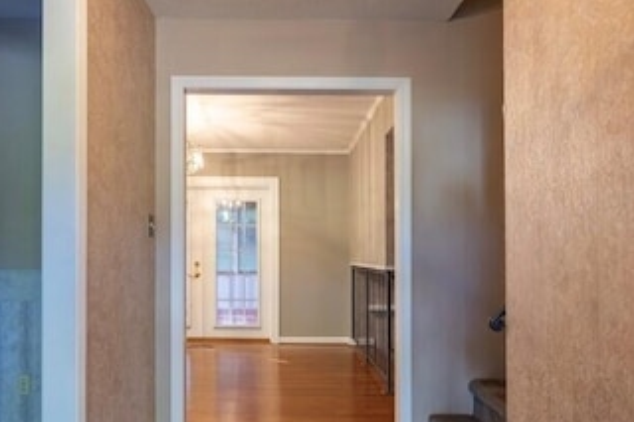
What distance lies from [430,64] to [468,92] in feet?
0.80

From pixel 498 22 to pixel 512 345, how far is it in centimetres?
204

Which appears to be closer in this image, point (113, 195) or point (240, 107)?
point (113, 195)

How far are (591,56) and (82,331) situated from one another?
1521mm

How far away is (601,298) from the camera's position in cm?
120

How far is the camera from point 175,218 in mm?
2836

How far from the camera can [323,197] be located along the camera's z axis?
22.6ft

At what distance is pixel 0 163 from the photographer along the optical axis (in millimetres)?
2734

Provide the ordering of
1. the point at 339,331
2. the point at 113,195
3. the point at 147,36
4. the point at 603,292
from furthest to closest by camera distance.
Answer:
the point at 339,331 → the point at 147,36 → the point at 113,195 → the point at 603,292

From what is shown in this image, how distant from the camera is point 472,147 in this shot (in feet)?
9.83

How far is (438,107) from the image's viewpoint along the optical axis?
300cm

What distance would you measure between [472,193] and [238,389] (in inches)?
91.3

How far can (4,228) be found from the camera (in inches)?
107

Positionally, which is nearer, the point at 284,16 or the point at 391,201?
the point at 284,16

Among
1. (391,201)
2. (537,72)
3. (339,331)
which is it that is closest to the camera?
(537,72)

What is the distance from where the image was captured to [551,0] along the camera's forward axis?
4.82 ft

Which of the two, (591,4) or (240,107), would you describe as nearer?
(591,4)

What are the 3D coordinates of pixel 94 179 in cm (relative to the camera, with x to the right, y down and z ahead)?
(-76, -10, 181)

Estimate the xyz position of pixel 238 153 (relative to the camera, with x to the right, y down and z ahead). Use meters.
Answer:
(-1.00, -0.68, 6.81)

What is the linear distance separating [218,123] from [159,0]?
9.44 ft

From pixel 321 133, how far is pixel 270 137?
0.58 meters

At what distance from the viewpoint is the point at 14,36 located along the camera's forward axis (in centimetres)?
283

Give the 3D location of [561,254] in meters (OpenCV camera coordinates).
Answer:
(0.58, 0.11, 1.37)
